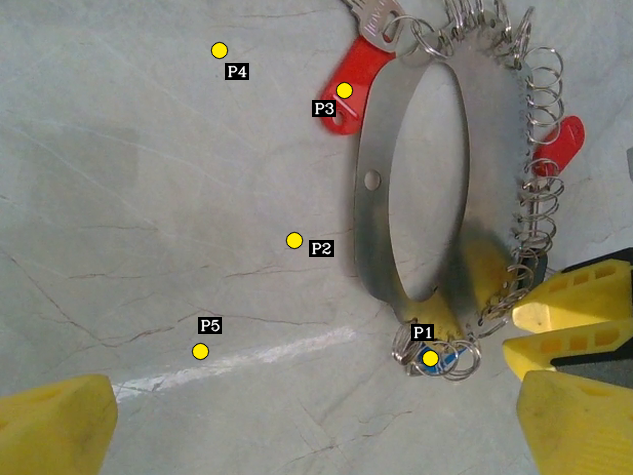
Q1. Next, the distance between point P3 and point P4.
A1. approximately 5.3 cm

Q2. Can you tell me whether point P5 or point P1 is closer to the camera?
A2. point P5

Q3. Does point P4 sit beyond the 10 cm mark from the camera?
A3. yes

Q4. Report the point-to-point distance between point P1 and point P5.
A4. approximately 12.5 cm

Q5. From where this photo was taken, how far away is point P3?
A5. approximately 16.9 cm

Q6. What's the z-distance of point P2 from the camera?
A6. approximately 17.2 cm

